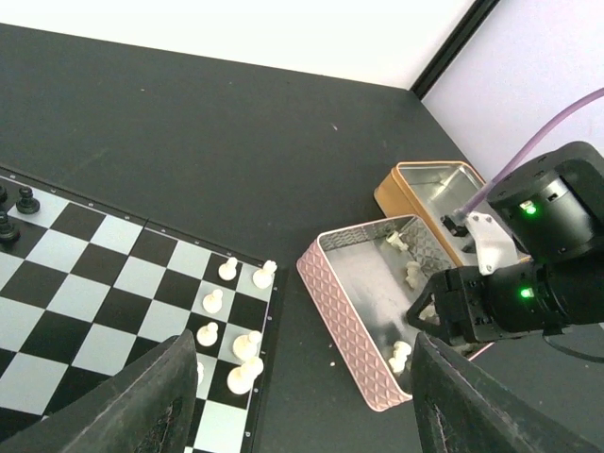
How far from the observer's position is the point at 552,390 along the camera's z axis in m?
0.455

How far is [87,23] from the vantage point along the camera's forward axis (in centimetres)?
48.7

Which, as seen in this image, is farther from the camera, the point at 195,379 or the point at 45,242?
the point at 45,242

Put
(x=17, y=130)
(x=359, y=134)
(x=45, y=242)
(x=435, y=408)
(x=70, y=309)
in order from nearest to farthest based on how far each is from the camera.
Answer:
1. (x=435, y=408)
2. (x=70, y=309)
3. (x=45, y=242)
4. (x=17, y=130)
5. (x=359, y=134)

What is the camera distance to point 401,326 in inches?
16.10

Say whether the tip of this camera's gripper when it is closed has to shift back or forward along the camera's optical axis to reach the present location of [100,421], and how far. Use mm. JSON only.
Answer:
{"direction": "back", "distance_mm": 41}

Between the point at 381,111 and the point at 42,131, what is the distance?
21.81 inches

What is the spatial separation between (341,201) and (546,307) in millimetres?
276

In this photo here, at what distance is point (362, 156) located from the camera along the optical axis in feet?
1.929

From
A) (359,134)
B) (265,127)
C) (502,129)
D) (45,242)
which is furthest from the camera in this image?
(502,129)

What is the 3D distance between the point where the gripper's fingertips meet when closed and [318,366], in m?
0.264

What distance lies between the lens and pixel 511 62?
2.343 ft

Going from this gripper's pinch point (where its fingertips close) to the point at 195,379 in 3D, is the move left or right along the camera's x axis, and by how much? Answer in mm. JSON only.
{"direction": "left", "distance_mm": 29}

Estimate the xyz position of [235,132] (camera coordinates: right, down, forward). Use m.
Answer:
(-0.090, -0.126, 0.487)

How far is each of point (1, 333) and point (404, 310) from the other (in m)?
0.365

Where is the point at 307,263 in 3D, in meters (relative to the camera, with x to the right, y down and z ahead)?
(0.004, 0.036, 0.382)

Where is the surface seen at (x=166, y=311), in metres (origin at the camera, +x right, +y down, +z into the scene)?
(-0.110, 0.067, 0.295)

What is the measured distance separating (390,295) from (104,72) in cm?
43.8

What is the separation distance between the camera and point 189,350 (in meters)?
0.090

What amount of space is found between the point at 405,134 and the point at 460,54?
0.265 m

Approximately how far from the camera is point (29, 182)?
0.311 metres

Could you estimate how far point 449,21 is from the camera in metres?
0.755

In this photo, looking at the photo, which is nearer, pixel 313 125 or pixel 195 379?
pixel 195 379

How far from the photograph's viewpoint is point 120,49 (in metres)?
0.489

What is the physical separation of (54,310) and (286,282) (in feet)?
0.626

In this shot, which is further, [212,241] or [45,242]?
[212,241]

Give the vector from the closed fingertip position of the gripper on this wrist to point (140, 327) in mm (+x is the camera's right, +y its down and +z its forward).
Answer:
(-125, 42, 184)
